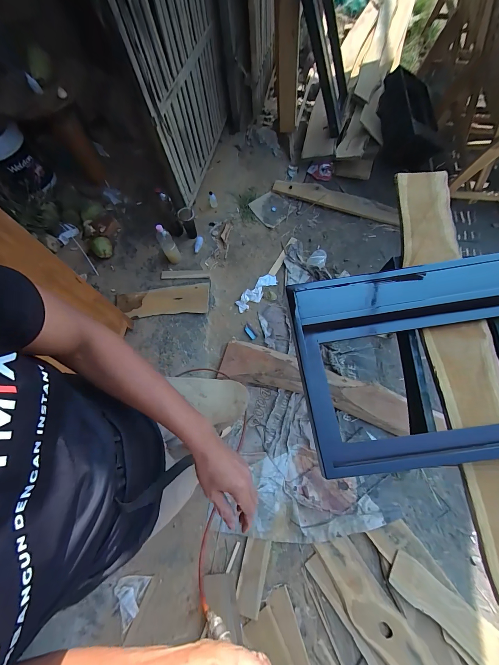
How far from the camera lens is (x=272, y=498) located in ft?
3.949

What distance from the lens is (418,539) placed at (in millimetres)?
1122

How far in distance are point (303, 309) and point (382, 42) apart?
2.392m

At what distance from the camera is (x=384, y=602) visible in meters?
1.060

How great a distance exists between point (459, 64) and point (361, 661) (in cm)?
324.6

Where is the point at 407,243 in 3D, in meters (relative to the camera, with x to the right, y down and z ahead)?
(0.443, -0.250, 0.758)

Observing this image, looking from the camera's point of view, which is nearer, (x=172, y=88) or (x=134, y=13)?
(x=134, y=13)

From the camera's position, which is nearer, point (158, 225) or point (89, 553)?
point (89, 553)

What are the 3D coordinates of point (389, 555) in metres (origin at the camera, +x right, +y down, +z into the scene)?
(0.576, 0.917, 1.112)

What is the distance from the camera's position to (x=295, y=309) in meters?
0.685

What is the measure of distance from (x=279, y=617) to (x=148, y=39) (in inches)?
92.10

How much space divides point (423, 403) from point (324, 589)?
1.002m

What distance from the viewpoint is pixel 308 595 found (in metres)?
1.104

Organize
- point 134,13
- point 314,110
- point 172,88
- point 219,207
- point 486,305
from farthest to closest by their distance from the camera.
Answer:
point 314,110 > point 219,207 > point 172,88 > point 134,13 > point 486,305

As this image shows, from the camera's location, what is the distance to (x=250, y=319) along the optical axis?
1.502 m

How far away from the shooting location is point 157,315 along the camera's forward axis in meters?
1.441

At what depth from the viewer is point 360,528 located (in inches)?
45.22

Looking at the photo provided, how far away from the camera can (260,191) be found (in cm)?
173.6

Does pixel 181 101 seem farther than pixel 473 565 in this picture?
Yes

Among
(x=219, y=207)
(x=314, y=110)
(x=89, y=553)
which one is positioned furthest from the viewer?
(x=314, y=110)

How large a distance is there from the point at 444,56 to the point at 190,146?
5.900ft

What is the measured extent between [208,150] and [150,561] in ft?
7.052

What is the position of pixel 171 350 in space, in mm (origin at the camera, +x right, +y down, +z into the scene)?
(-400, 92, 1383)
